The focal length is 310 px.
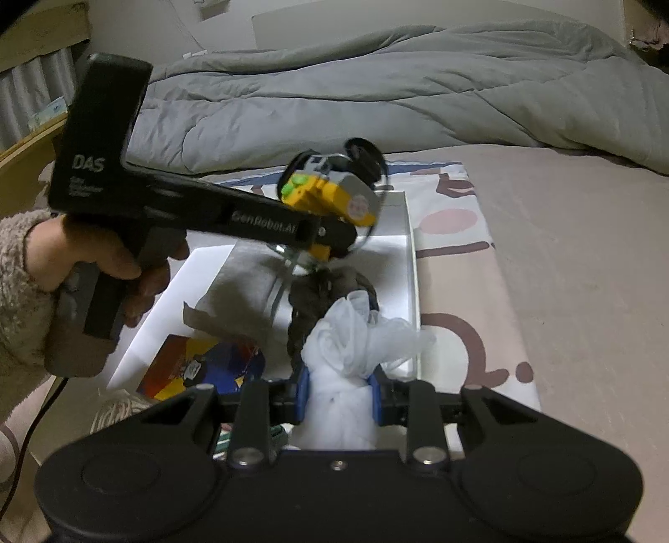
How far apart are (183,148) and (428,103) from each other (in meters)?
0.512

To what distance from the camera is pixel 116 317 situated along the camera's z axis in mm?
156

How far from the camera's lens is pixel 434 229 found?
0.941 feet

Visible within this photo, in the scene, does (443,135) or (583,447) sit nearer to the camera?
(583,447)

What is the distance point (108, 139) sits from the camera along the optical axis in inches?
4.03

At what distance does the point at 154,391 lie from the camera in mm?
187

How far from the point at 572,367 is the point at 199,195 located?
0.263 metres

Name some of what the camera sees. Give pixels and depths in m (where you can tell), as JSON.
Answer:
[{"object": "grey duvet", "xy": [376, 88], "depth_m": 0.485}, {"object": "colourful packet", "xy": [201, 368], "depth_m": 0.199}, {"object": "grey bag", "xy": [238, 293], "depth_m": 0.254}, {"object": "white box", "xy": [412, 267]}, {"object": "crumpled white plastic bag", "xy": [356, 347], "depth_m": 0.122}, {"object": "patterned cloth", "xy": [460, 222], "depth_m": 0.284}]

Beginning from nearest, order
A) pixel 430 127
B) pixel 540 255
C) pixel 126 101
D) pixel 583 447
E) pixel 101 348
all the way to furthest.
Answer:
1. pixel 583 447
2. pixel 126 101
3. pixel 101 348
4. pixel 540 255
5. pixel 430 127

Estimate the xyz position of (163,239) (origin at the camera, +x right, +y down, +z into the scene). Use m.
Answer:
(-0.105, -0.031, 0.161)

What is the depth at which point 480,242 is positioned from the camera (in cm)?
25.4

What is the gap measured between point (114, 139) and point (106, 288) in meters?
0.087

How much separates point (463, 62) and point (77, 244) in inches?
25.46

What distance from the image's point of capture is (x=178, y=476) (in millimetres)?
45

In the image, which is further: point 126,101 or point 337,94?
point 337,94

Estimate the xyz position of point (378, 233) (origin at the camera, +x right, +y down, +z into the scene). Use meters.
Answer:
(0.037, -0.060, 0.314)

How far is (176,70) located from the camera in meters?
0.663

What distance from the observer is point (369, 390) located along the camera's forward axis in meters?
0.113
